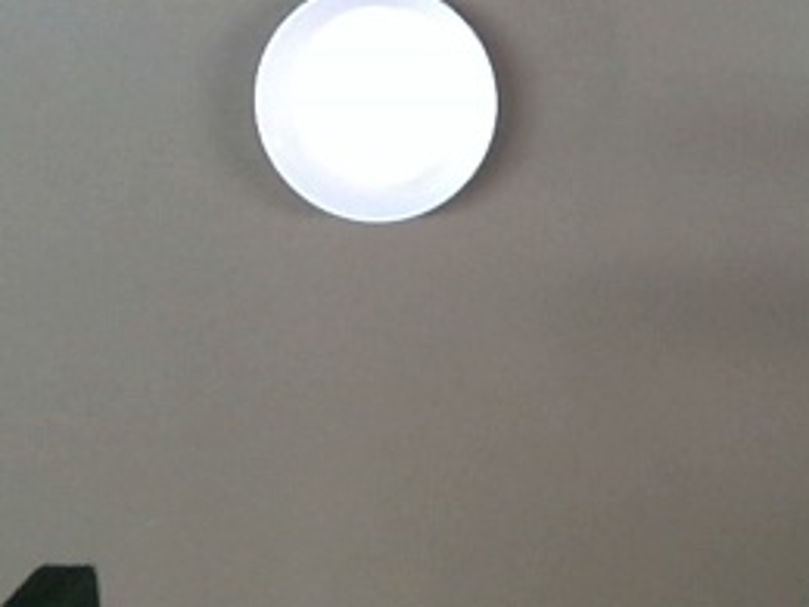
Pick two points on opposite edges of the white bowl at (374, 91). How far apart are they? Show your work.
Physical size: about 12.2 cm
Edge pixels: (256, 102), (496, 102)
Size in the image = 496 - 256 = 240 px
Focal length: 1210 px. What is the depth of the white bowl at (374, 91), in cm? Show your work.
Depth = focal length * physical size / size in the image = 1210 * 12.2 / 240 = 61.5 cm
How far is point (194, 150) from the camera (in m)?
0.636
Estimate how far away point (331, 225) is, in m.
0.646
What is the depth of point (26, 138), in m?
0.630
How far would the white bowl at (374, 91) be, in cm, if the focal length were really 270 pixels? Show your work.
Depth = focal length * physical size / size in the image = 270 * 12.2 / 240 = 13.7 cm
